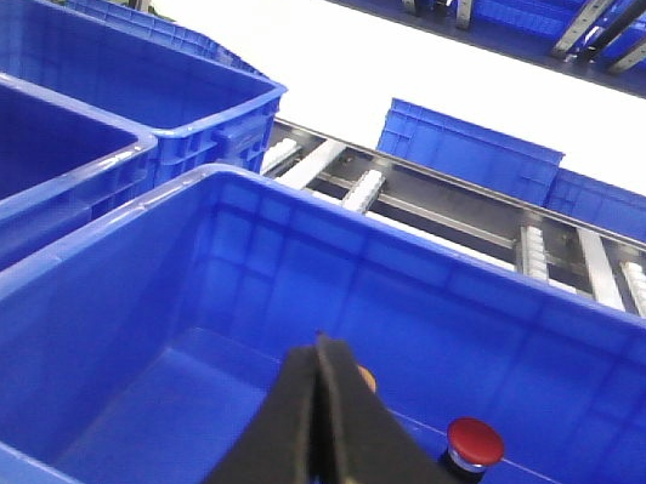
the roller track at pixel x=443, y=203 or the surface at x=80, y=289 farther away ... the roller track at pixel x=443, y=203
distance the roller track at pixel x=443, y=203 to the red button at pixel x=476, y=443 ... 764 mm
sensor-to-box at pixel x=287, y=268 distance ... 498 mm
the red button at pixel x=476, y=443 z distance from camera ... 416 mm
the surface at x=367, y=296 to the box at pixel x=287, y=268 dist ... 70 mm
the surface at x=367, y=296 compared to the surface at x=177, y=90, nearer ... the surface at x=367, y=296
